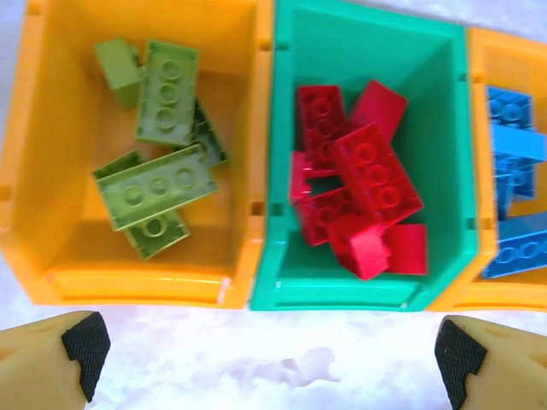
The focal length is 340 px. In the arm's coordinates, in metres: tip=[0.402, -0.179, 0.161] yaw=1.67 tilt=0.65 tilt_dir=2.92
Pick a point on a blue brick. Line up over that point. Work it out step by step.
Blue brick: pixel (523, 234)
Spot straight below the gripper: (228, 295)
Offset right in the image: about 0.188 m
Offset up in the image: about 0.038 m
Image right, in the arm's axes = (cos(yaw), sin(yaw)) = (cos(1.67), sin(1.67)) = (-0.099, 0.995)
Image up, in the arm's axes = (-sin(yaw), cos(yaw)) = (-0.995, -0.099)
Move = offset right * image right + offset up * image up = 0.188 * (-0.099, 0.995) + 0.038 * (-0.995, -0.099) = (-0.056, 0.183) m
New position = tip + move = (0.402, -0.179) + (-0.056, 0.183) = (0.346, 0.004) m
Length of the move = sqrt((-0.056)^2 + 0.183^2) = 0.191 m
Lined up already (within 0.02 m)? 0.191 >= 0.02, so no
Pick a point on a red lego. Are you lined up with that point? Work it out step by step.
Red lego: pixel (380, 106)
Spot straight below the gripper: (228, 295)
Offset right in the image: about 0.104 m
Offset up in the image: about 0.128 m
Image right, in the arm's axes = (cos(yaw), sin(yaw)) = (cos(1.67), sin(1.67)) = (-0.099, 0.995)
Image up, in the arm's axes = (-sin(yaw), cos(yaw)) = (-0.995, -0.099)
Move = offset right * image right + offset up * image up = 0.104 * (-0.099, 0.995) + 0.128 * (-0.995, -0.099) = (-0.138, 0.091) m
New position = tip + move = (0.402, -0.179) + (-0.138, 0.091) = (0.264, -0.088) m
Length of the move = sqrt((-0.138)^2 + 0.091^2) = 0.165 m
Lined up (within 0.02 m)? 0.165 >= 0.02, so no
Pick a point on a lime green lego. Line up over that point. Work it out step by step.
Lime green lego: pixel (167, 90)
Spot straight below the gripper: (228, 295)
Offset right in the image: about -0.040 m
Offset up in the image: about 0.124 m
Image right, in the arm's axes = (cos(yaw), sin(yaw)) = (cos(1.67), sin(1.67)) = (-0.099, 0.995)
Image up, in the arm's axes = (-sin(yaw), cos(yaw)) = (-0.995, -0.099)
Move = offset right * image right + offset up * image up = -0.040 * (-0.099, 0.995) + 0.124 * (-0.995, -0.099) = (-0.119, -0.052) m
New position = tip + move = (0.402, -0.179) + (-0.119, -0.052) = (0.283, -0.231) m
Length of the move = sqrt((-0.119)^2 + (-0.052)^2) = 0.130 m
Lined up already (within 0.02 m)? 0.130 >= 0.02, so no
